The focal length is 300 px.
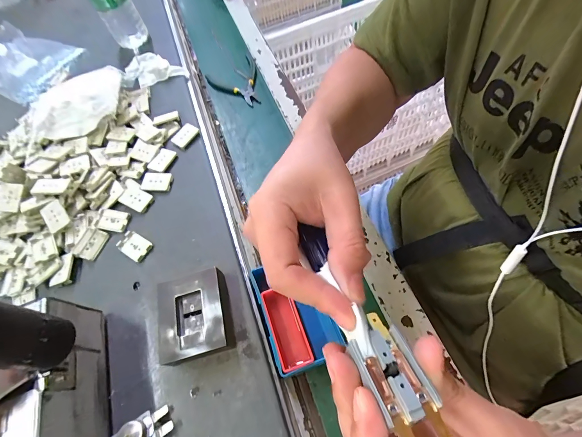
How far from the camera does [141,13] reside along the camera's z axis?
54.6 cm

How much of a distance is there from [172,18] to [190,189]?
42.7cm

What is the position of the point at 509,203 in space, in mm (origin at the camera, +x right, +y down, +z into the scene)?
(201, -14, 277)

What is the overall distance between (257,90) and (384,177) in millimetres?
550

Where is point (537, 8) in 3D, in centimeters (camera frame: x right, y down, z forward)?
(15.7, -13.4, 19.2)

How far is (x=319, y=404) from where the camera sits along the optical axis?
0.29m

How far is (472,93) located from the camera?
26.2 cm

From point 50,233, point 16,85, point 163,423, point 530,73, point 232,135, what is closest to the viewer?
point 530,73

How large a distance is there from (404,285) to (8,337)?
333mm

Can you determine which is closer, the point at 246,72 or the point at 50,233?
the point at 50,233

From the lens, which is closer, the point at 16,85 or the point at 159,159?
the point at 159,159

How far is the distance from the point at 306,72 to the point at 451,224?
0.79 m

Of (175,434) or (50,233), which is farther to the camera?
(50,233)

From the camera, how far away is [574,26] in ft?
0.58

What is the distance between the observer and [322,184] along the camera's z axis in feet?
0.57

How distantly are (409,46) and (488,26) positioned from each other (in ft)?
0.25

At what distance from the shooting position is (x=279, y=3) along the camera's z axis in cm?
137.8

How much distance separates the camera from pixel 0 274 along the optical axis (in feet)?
1.23

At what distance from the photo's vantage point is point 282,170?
0.606ft

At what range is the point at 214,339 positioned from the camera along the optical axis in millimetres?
283

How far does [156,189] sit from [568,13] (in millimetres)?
419

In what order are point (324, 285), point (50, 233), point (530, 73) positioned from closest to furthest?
point (324, 285) < point (530, 73) < point (50, 233)

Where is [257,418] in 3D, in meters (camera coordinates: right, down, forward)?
(-0.030, 0.178, 0.269)
